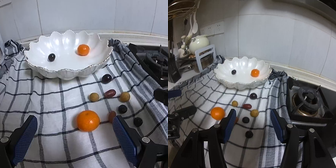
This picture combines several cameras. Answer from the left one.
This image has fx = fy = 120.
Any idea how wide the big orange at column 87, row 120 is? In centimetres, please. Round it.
5 centimetres
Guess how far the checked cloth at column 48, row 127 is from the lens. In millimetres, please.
235 millimetres
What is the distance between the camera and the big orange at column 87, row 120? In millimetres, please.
209 millimetres
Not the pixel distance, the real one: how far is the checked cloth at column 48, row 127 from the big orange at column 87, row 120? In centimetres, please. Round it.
9 centimetres
